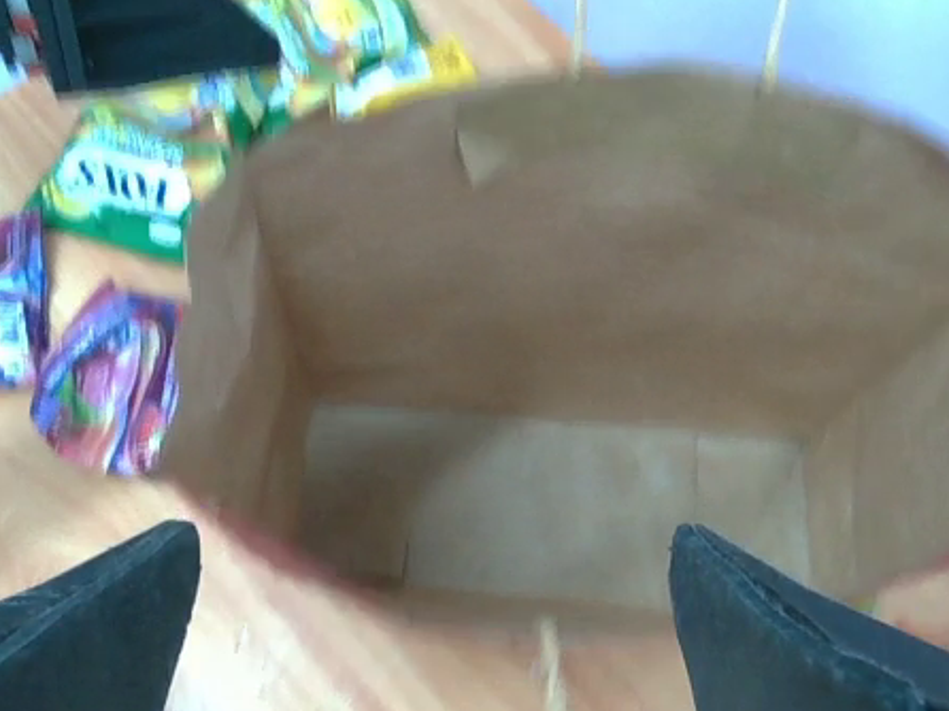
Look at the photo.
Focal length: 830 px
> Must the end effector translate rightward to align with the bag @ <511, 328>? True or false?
True.
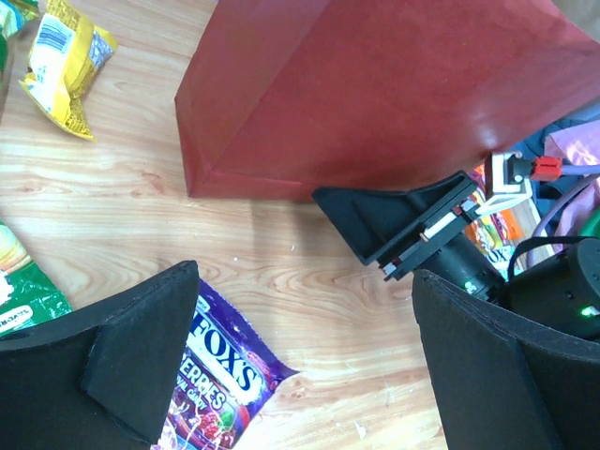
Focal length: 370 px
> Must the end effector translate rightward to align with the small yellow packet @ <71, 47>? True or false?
False.
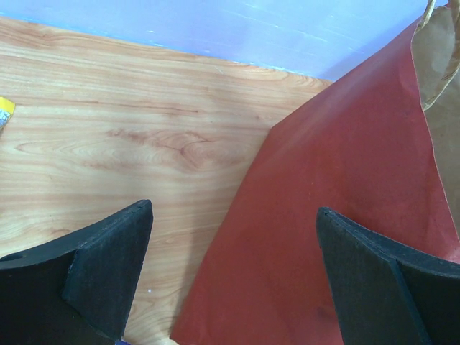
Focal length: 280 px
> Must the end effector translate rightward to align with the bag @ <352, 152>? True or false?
True.
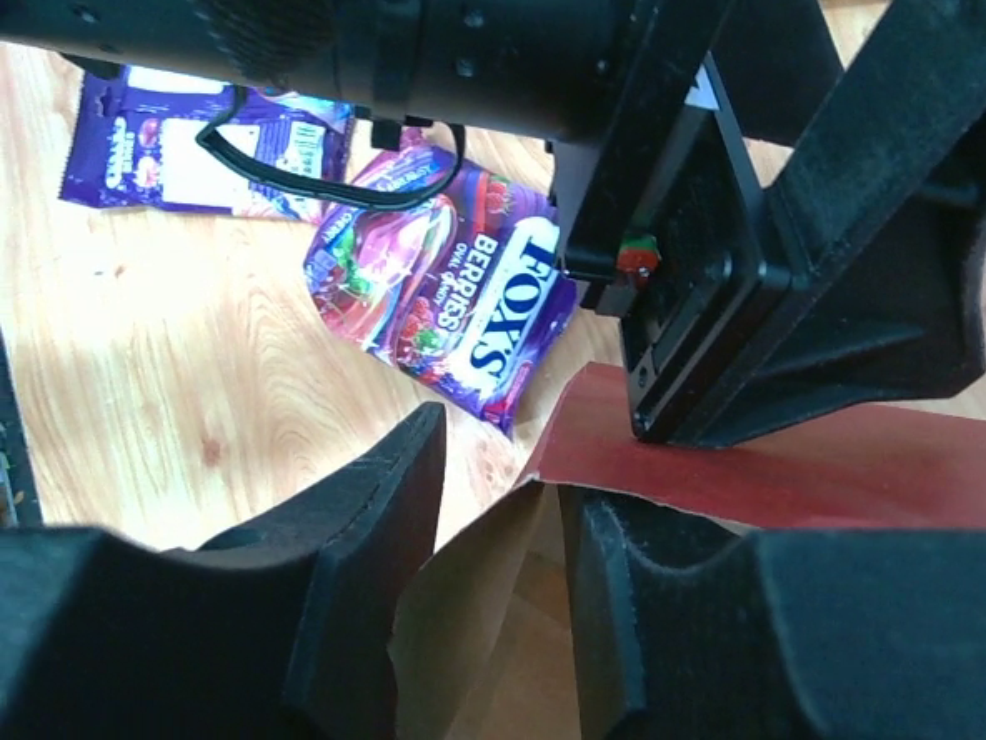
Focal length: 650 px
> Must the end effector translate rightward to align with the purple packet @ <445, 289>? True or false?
False.
